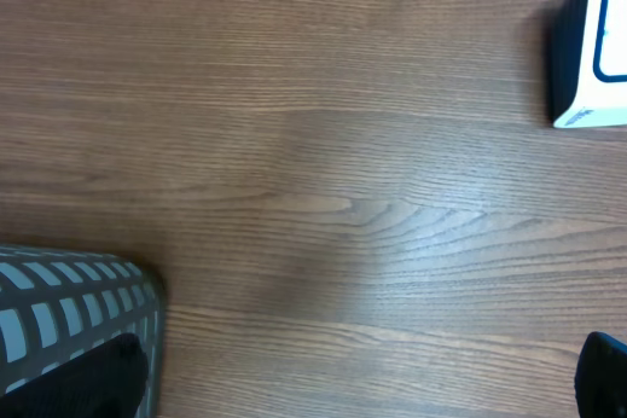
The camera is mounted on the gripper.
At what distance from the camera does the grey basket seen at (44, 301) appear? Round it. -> 21 centimeters.
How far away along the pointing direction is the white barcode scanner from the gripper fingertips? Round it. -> 27 centimeters.
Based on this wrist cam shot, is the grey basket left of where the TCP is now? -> Yes.
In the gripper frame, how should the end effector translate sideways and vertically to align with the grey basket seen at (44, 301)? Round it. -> 15 centimeters to the left, 6 centimeters down.
